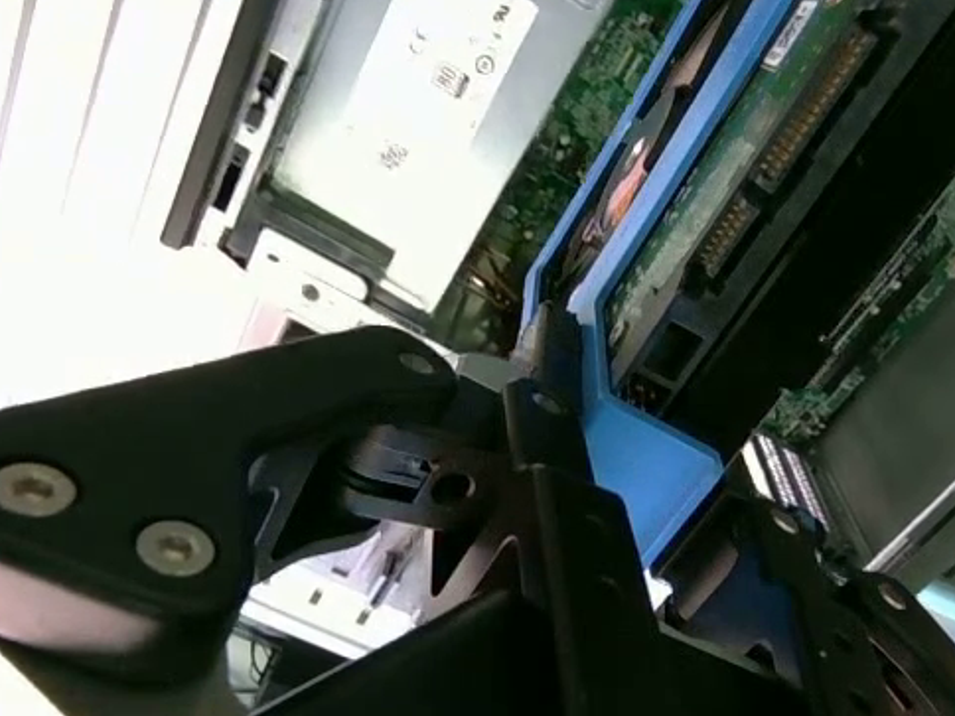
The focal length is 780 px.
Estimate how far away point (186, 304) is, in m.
0.481
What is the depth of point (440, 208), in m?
0.295
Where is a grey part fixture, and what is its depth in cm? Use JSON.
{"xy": [437, 77], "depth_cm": 27.1}
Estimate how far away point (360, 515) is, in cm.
10.4
